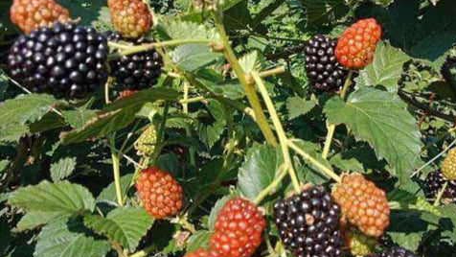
Question: please estimate depth for the ripe black blackberry at pixel 59,60
Give it in mm. Just the number.
Answer: 240

Question: Does the fruit stem at pixel 278,129 appear deeper in the image than the green leaf at pixel 380,126?
Answer: no

Question: From this vantage point, how far off is the spot at 134,66? Give it in mm. Just the number.
Answer: 267

Question: Let me know the depth of the spot at 94,51. Give it in mm. Just the number.
Answer: 245

Question: What distance separates the spot at 134,66 from the green leaf at pixel 380,126? Give it in mm. Just the number.
Answer: 106

Question: Checking: how far is the spot at 407,234 from my camera right now? Give it in mm. Just the number.
Answer: 360

Question: Tell me the distance from the viewpoint to the spot at 435,38. Give it in mm. Just the number.
Answer: 394

